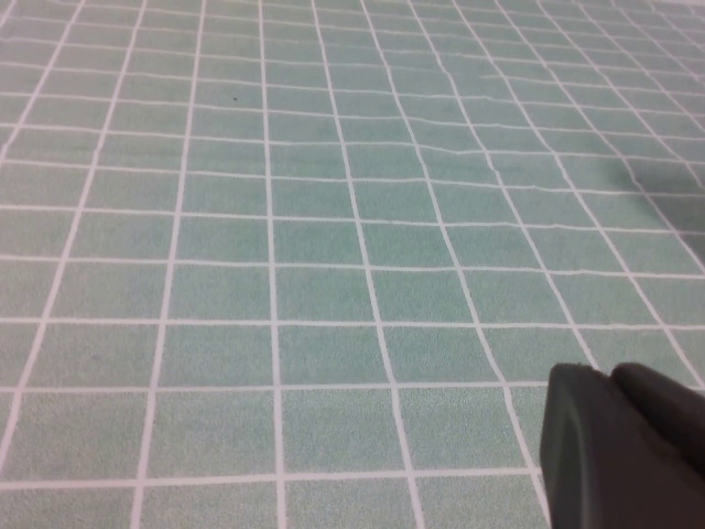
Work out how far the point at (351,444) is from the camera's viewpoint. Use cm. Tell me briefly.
About 24.0 cm from the camera.

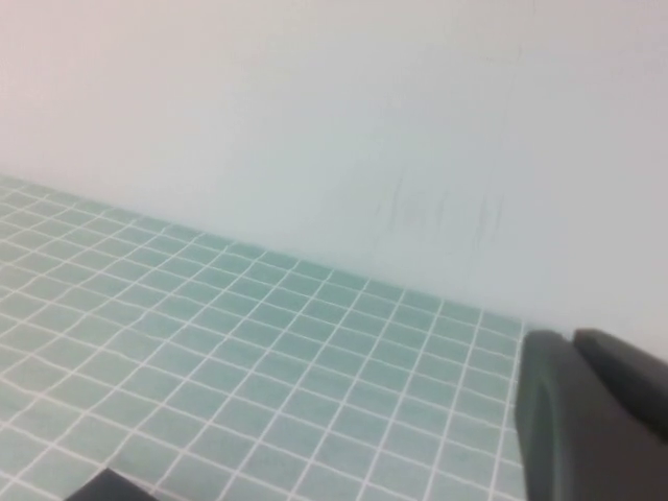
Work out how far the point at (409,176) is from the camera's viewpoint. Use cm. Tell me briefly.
About 71.8 cm from the camera.

